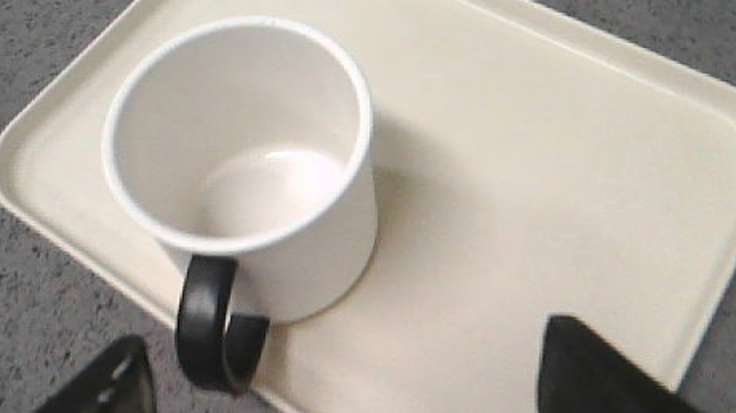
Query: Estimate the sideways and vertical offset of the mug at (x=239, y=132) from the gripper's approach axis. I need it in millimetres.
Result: Left 48 millimetres; down 34 millimetres
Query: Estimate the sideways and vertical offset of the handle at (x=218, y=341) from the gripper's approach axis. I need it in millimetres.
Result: Left 43 millimetres; down 70 millimetres
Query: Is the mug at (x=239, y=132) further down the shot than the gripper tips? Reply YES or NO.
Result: NO
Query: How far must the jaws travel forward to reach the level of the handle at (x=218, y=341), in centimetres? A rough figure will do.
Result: ~12 centimetres
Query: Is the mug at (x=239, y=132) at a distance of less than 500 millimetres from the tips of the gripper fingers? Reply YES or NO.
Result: YES
